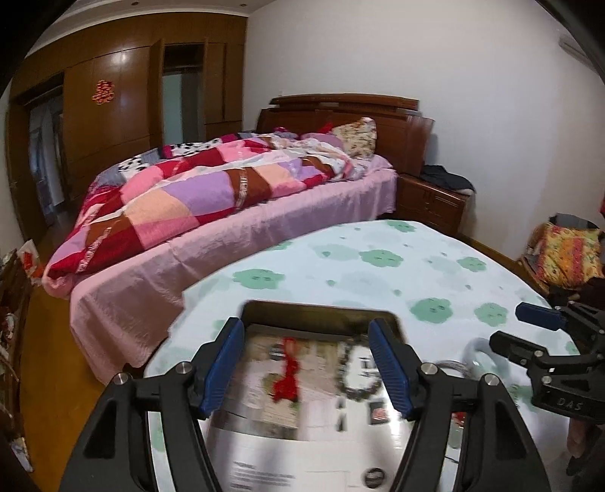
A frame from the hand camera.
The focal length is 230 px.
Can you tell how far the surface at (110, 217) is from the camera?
59.5 centimetres
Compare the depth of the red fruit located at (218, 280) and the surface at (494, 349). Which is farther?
I can't see the red fruit here.
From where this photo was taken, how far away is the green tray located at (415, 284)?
I don't see the green tray anywhere in the frame.
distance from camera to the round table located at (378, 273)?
31.9 centimetres
